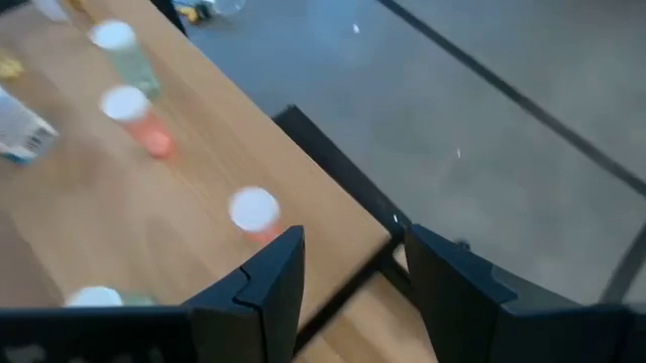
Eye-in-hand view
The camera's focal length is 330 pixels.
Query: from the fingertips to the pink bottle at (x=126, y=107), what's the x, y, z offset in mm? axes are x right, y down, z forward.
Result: (-143, -67, 102)
